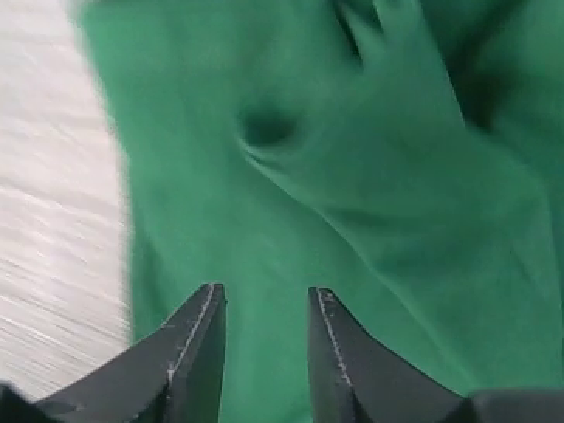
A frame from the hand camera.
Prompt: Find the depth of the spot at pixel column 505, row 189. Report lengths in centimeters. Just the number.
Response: 17.9

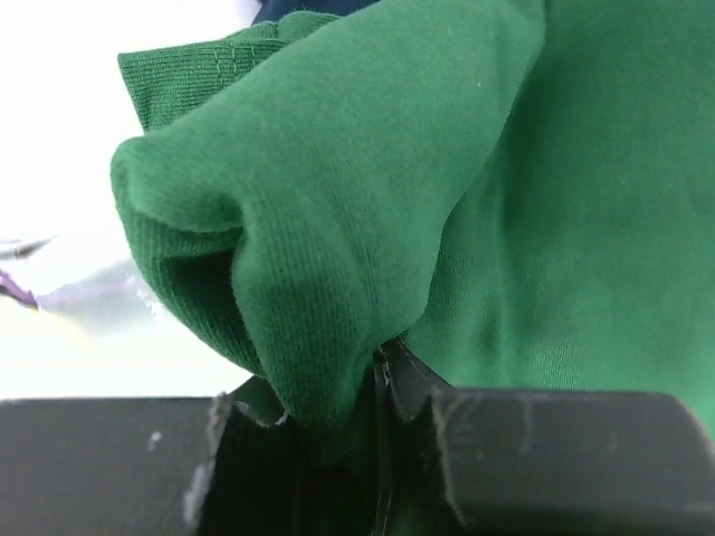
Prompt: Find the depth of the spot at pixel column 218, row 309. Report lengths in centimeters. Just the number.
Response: 9.2

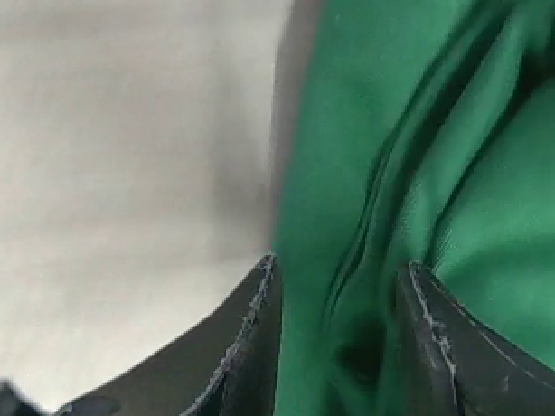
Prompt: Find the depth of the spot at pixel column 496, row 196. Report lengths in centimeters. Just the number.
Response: 14.9

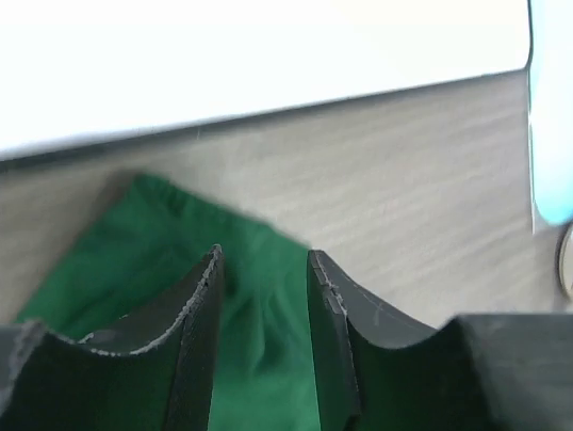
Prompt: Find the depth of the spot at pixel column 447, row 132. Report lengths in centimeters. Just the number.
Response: 28.8

